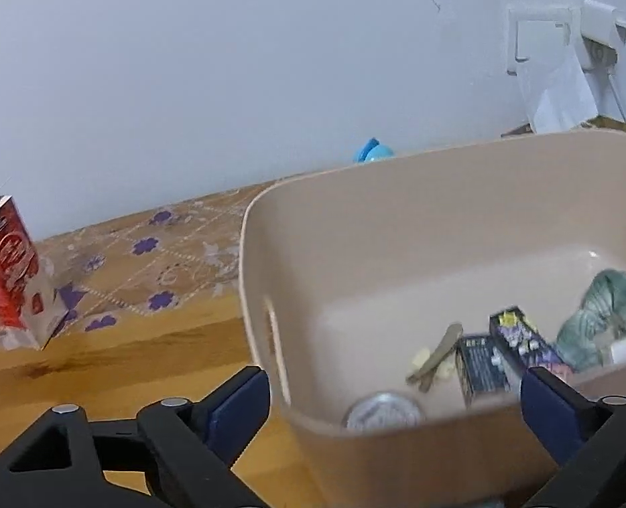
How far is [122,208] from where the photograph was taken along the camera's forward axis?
592 mm

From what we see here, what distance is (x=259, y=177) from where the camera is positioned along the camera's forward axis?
593mm

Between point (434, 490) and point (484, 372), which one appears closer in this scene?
point (434, 490)

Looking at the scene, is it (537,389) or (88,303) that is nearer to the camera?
(537,389)

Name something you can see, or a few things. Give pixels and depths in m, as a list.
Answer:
- patterned mat (150, 258): 0.493 m
- table (129, 353): 0.387 m

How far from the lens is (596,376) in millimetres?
160

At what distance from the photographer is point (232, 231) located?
507mm

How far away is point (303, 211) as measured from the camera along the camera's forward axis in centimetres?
33.1

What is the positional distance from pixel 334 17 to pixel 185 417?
1.592ft

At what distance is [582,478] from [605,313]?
26.1 centimetres

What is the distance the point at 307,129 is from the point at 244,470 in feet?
1.29

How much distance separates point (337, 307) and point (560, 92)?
0.32 metres

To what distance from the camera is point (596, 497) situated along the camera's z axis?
59 millimetres

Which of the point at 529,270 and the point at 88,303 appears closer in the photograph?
the point at 529,270

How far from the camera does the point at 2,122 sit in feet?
1.66

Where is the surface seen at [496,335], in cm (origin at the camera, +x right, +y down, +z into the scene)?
(11.5, 5.2, 29.8)

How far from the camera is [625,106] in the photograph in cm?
58.4

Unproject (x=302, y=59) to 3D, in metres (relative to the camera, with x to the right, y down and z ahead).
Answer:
(-0.016, -0.211, 0.517)
